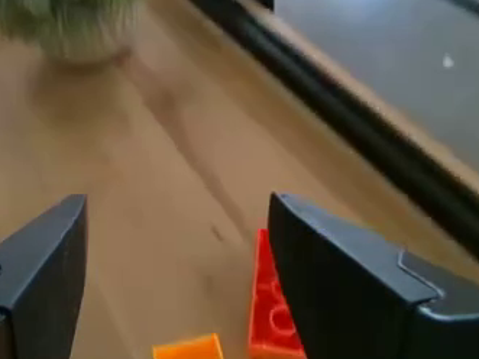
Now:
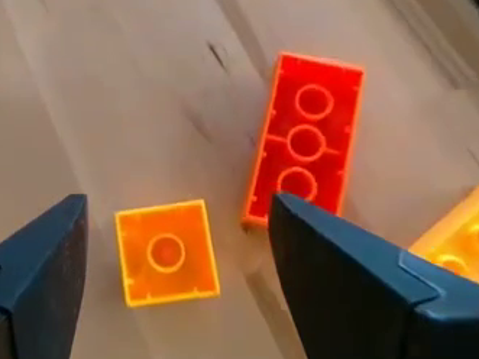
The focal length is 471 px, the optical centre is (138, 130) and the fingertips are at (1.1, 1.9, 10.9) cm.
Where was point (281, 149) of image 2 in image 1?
[268, 293]
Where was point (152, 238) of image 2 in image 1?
out of view
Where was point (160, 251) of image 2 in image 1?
out of view
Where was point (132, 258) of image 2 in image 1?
out of view
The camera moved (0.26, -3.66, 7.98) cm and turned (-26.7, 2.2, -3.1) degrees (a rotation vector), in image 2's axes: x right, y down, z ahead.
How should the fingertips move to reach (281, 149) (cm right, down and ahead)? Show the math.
In image 1: (268, 293)
Lens distortion: small
Without the rotation = (268, 293) rotated by (26.7, -2.2, 3.1) degrees = (240, 73)
Parallax in y = 73 − 149 = -76 px
Pixels from centre = 73 − 130 = -57 px
Depth = (focal length × move down − pixels from centre × move ahead) ÷ parallax = (471 × (-3.66) − (-57) × 7.98) ÷ (-76) = (-1723.86 − (-454.86)) ÷ (-76) = -1269 ÷ (-76) = 16.7 cm
Right of the camera = (x − centre x) × depth ÷ focal length = (281 − 138) × 16.7 ÷ 471 = 5.1 cm
Down from the camera = (y − centre y) × depth ÷ focal length = (149 − 130) × 16.7 ÷ 471 = 0.7 cm
From the fingertips = (right, down, depth) − fingertips = (5.1, 0.7, 16.7) − (1.1, 1.9, 10.9) = (4.0, -1.2, 5.8) cm
Between the fingers? no
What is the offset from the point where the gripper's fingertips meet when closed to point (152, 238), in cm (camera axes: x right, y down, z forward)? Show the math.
In image 1: out of view, so can't triangulate
Depth ≈ 16.5 cm
Right of the camera = (x − centre x) × depth ÷ focal length = (152 − 138) × 16.5 ÷ 471 = 0.5 cm
Down from the camera = (y − centre y) × depth ÷ focal length = (238 − 130) × 16.5 ÷ 471 = 3.8 cm
From the fingertips = (right, down, depth) − fingertips = (0.5, 3.8, 16.5) − (1.1, 1.9, 10.9) = (-0.6, 1.9, 5.6) cm
Between the fingers? no
